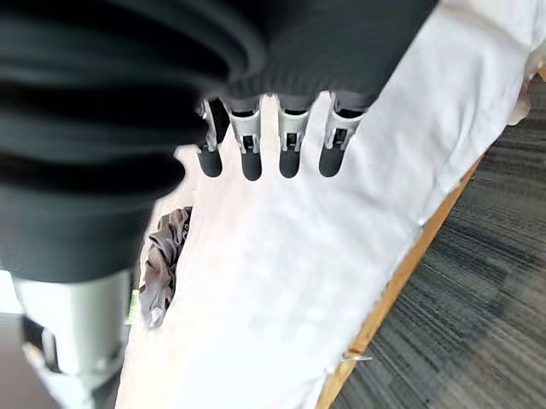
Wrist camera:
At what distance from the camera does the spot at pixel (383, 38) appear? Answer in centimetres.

around 6 cm

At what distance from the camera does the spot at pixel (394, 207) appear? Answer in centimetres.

around 33 cm

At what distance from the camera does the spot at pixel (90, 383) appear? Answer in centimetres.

around 10 cm

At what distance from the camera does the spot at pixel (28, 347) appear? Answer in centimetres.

around 10 cm

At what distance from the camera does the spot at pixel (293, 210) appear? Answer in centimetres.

around 31 cm

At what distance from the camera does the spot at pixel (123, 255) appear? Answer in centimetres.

around 7 cm

